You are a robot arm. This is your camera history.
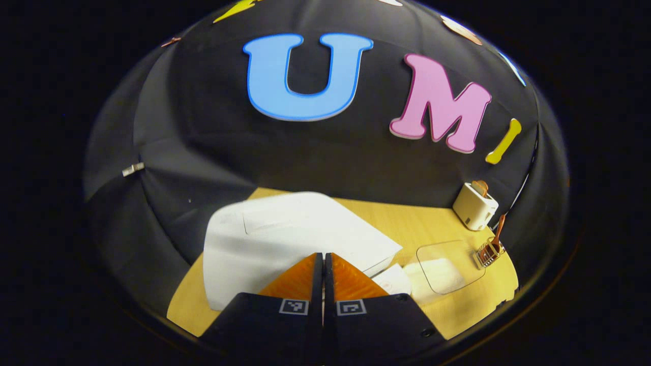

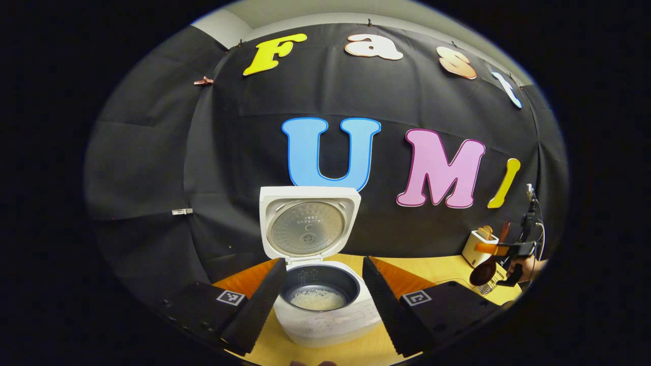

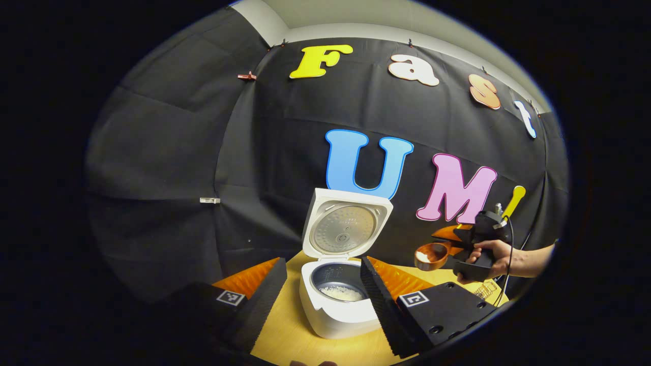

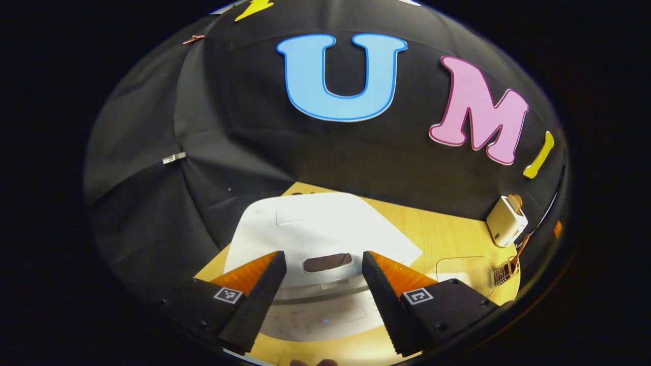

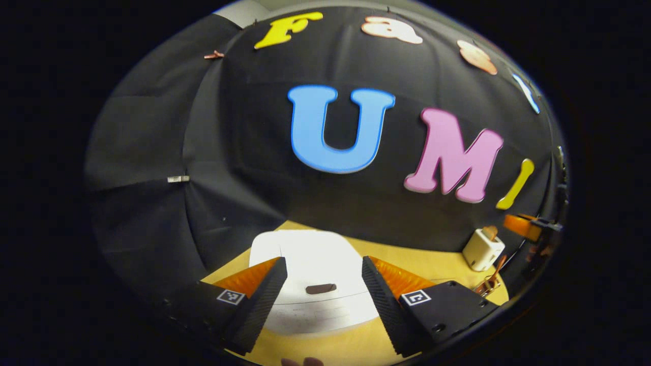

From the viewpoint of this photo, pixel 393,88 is 37.2 cm away.
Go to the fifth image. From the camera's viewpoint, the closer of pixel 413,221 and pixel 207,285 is pixel 207,285.
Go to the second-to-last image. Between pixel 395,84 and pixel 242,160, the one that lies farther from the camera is pixel 242,160.
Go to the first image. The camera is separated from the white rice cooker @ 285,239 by 20.8 cm.
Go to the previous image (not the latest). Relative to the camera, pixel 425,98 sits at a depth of 28.2 cm.
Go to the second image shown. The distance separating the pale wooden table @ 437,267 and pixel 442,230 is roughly 21.1 cm.
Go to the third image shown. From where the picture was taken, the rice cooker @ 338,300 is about 27.9 cm away.
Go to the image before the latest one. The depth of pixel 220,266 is 33.2 cm.
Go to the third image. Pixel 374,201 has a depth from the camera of 40.8 cm.
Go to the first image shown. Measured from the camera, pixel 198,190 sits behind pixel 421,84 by 24.2 cm.
